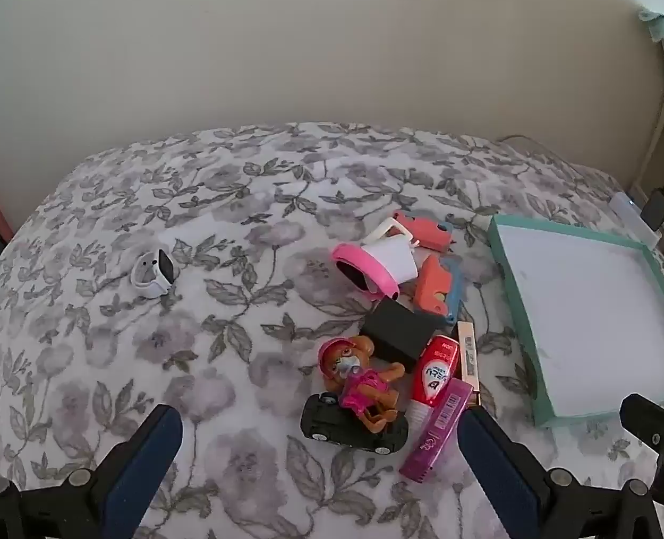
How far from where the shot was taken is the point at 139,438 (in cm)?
7.3

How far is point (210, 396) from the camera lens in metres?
0.239

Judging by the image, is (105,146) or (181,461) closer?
(181,461)

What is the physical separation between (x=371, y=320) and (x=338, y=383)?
0.056 metres

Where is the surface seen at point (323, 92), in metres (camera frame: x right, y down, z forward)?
(-0.013, -0.339, 0.557)

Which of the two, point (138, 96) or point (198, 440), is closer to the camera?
point (198, 440)

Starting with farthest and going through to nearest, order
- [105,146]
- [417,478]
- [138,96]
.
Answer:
1. [105,146]
2. [138,96]
3. [417,478]

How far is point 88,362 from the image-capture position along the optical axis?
26.0cm

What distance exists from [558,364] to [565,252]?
0.169 meters

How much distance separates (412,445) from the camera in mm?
210

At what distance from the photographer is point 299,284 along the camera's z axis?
31.6 cm

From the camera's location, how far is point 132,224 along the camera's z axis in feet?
1.349

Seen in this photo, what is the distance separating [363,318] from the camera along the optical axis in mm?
288

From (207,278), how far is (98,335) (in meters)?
0.141

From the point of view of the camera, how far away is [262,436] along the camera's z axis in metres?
0.218

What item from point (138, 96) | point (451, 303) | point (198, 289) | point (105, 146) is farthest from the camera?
point (105, 146)

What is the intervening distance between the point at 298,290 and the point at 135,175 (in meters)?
0.438

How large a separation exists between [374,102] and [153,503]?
662mm

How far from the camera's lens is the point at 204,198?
1.416 ft

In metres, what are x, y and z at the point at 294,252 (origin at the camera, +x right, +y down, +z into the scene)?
(-0.040, -0.018, 0.346)

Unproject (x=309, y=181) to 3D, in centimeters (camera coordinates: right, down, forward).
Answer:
(-2.9, -12.0, 43.0)

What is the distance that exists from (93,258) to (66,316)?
9.9 cm
